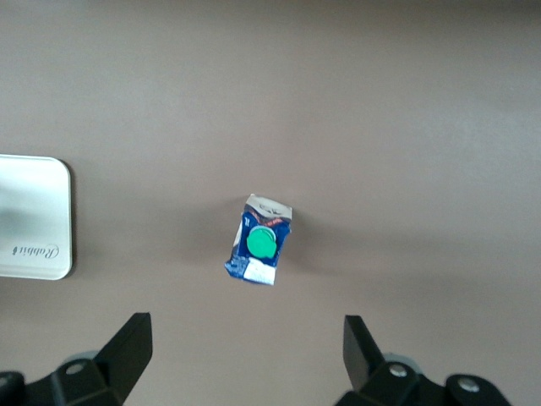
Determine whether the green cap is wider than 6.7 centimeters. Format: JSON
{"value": false}
